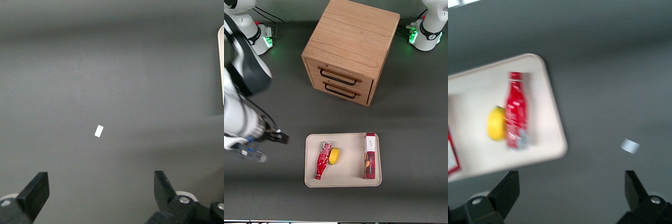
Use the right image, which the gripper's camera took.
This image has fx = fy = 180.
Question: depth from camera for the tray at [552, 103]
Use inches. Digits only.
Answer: 17.5

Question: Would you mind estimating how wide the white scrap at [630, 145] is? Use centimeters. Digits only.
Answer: 4.0

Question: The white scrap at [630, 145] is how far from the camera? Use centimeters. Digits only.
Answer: 45.6

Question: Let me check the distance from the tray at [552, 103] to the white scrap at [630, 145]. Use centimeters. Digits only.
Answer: 22.2

